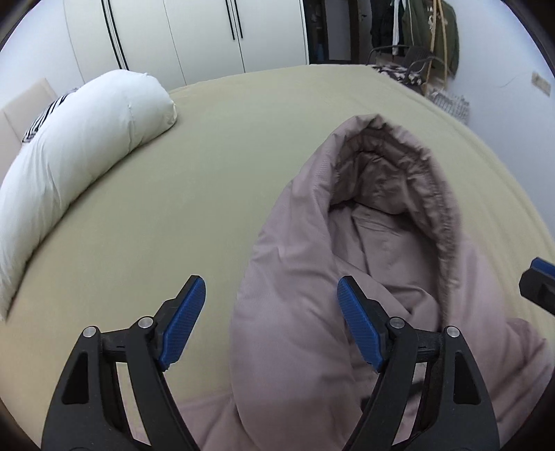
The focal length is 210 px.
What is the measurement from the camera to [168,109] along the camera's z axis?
19.16 inches

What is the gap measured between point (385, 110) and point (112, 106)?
80.0 cm

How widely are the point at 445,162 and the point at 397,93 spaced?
467 mm

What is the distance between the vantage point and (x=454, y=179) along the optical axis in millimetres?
347

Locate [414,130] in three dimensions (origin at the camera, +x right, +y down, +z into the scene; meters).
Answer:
(0.405, -0.272, 0.468)

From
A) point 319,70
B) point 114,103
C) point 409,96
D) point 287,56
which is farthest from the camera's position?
point 287,56

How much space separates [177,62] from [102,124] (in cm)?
127.3

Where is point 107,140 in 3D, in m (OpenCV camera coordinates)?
(-0.401, -0.207, 0.376)

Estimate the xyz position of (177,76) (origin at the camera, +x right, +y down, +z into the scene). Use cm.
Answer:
(-73.1, -114.5, 122.5)

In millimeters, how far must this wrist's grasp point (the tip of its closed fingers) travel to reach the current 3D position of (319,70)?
1130

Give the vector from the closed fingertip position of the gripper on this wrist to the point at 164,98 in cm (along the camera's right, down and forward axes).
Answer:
(-31.1, -40.2, 34.8)

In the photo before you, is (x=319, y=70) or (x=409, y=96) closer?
(x=409, y=96)

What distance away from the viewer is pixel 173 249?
31.5 cm

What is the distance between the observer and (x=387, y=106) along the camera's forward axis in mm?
561

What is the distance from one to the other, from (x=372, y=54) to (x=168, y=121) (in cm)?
227.2

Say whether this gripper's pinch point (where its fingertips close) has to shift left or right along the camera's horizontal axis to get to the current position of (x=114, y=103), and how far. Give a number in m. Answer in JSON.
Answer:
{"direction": "left", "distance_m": 0.420}

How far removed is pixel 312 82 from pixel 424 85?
4.235 feet

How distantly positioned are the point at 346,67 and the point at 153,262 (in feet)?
4.209

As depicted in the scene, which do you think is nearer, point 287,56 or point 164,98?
point 164,98

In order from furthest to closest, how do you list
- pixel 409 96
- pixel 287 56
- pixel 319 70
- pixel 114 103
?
pixel 287 56
pixel 319 70
pixel 409 96
pixel 114 103

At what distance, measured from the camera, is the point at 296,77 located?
797mm

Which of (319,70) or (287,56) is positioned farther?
(287,56)

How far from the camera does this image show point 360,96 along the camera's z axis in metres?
0.614

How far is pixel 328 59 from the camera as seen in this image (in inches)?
113.43

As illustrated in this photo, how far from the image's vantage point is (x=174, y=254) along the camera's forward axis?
0.309 metres

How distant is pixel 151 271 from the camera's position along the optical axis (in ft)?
0.966
